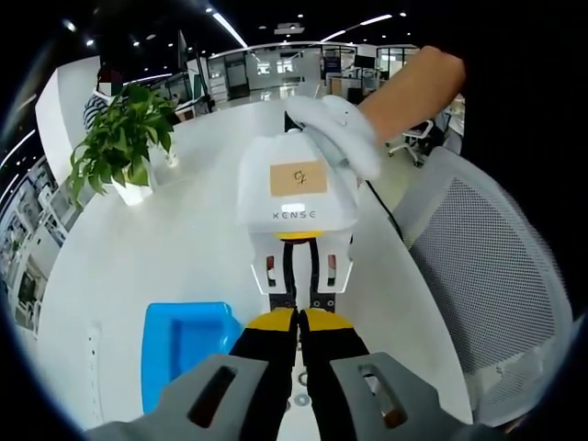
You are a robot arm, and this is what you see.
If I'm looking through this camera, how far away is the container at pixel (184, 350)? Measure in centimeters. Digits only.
17.9

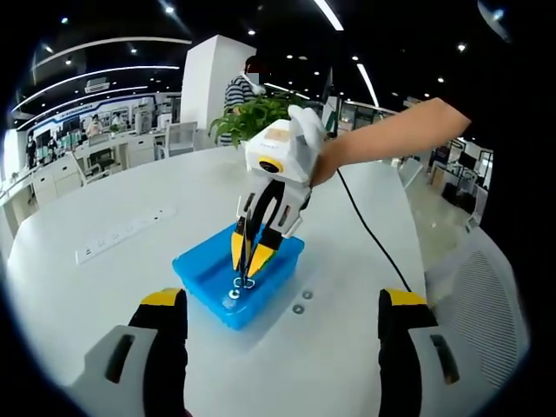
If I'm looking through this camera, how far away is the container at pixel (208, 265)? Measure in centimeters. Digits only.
26.7

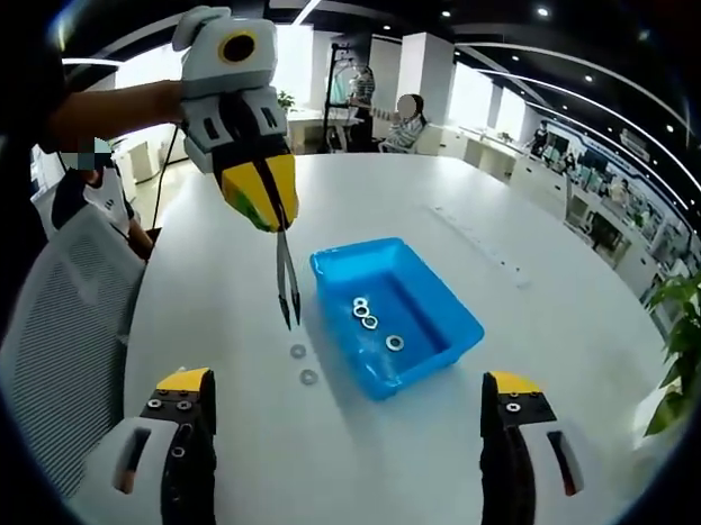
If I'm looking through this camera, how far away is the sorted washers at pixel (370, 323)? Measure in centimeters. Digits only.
25.5

